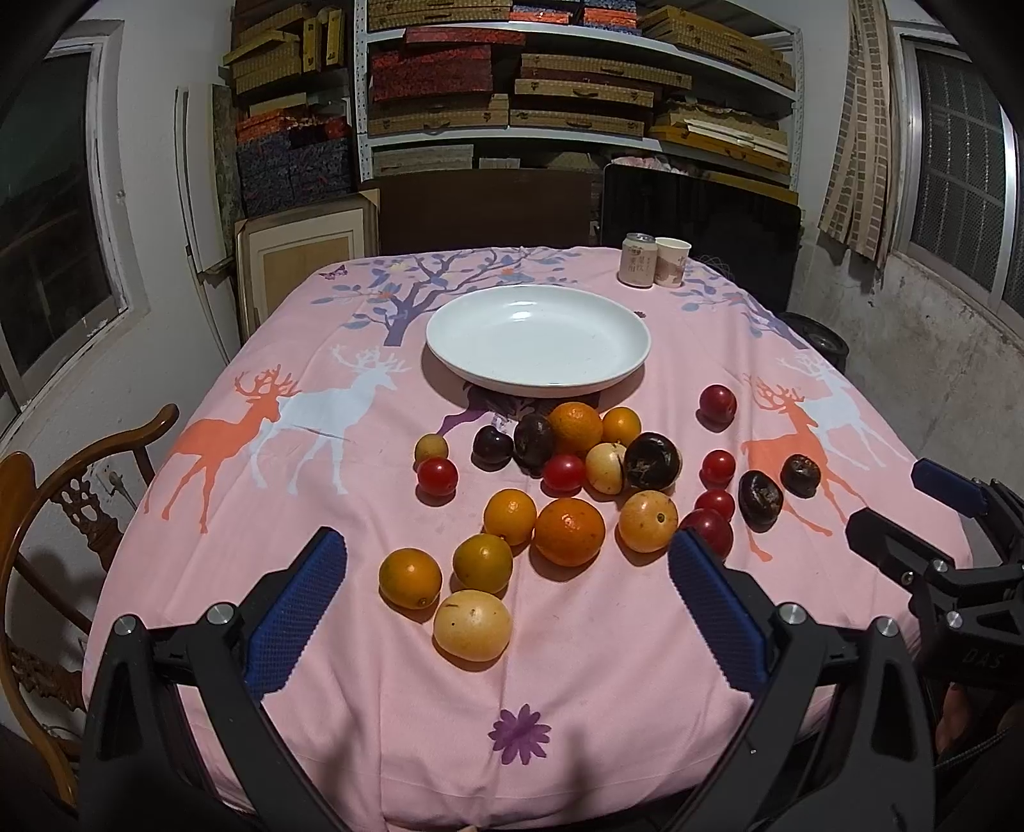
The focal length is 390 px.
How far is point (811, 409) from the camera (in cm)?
37.3
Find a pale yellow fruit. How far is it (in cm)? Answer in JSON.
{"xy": [473, 625], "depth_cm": 18.6}
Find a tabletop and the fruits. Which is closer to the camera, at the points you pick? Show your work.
Tabletop: at (640, 704), depth: about 16.4 cm
Fruits: at (569, 531), depth: about 23.2 cm
Depths: 16.4 < 23.2
Closer: tabletop
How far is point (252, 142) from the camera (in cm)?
110.5
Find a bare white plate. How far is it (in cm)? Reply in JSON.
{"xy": [537, 339], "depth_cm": 47.5}
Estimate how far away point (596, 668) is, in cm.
18.5
